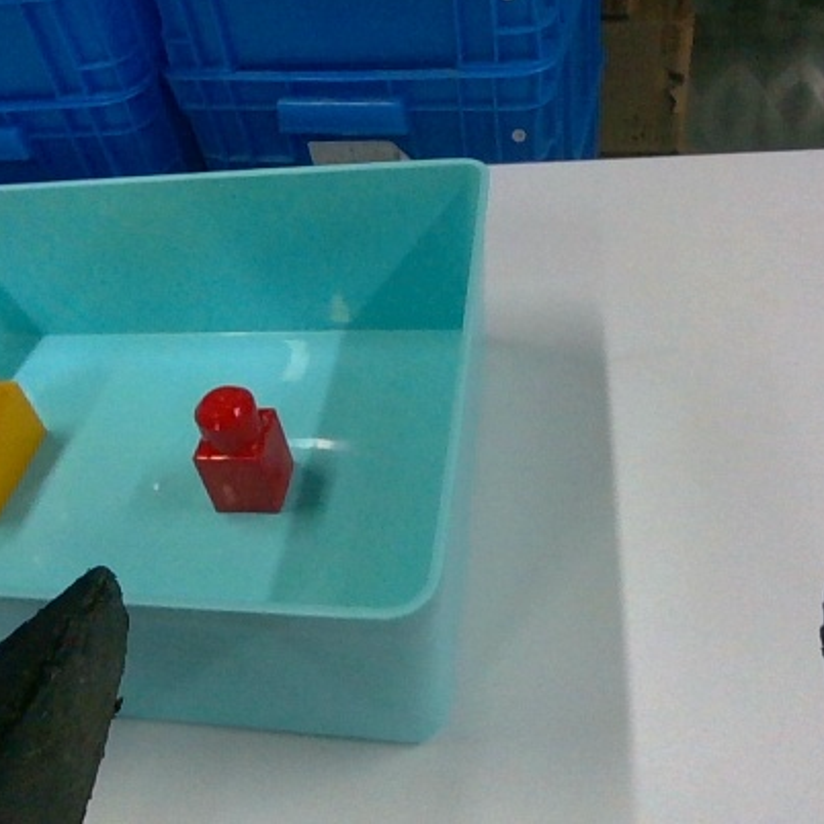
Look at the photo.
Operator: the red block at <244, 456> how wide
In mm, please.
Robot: 39 mm
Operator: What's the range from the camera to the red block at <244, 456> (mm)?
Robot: 347 mm
